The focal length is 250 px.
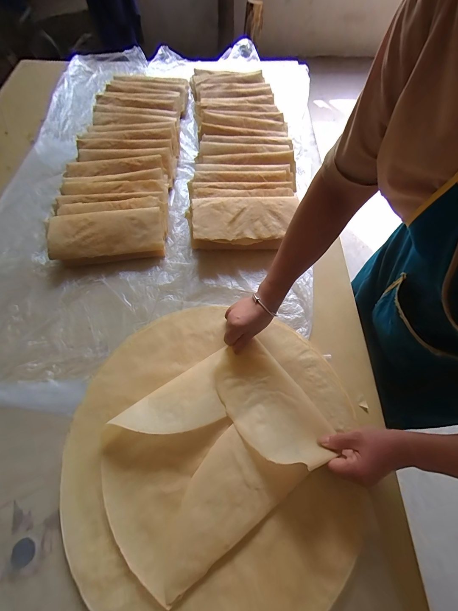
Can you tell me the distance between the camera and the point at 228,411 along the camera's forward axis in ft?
1.513

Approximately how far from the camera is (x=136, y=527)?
39.2 cm

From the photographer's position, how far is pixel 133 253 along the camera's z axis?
24.45 inches

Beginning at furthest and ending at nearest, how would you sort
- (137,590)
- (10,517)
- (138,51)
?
(138,51), (10,517), (137,590)

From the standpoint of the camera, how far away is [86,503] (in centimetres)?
41.6

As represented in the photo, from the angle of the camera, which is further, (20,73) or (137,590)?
(20,73)

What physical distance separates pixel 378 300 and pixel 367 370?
0.473 feet

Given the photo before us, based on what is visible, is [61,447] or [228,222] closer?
[61,447]

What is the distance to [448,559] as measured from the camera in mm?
1023

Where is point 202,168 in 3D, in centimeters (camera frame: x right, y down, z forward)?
(-7.5, -38.0, 69.1)

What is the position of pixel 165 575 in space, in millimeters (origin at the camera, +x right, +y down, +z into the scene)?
(-93, 394, 363)

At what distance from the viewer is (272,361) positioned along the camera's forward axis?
0.493 meters

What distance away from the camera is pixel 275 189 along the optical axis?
2.148 ft

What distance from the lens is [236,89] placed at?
89.6 centimetres

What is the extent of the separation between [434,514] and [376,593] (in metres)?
1.079

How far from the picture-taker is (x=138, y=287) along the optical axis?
0.591 metres

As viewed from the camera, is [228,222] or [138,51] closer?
[228,222]

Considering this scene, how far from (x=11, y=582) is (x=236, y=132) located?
3.594 feet

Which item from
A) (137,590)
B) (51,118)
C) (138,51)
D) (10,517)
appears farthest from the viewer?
(138,51)

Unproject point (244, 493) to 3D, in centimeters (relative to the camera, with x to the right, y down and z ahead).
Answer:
(2.5, 30.6, 40.5)

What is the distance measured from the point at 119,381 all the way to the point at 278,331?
349mm

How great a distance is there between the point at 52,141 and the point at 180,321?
831mm

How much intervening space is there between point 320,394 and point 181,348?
0.978ft
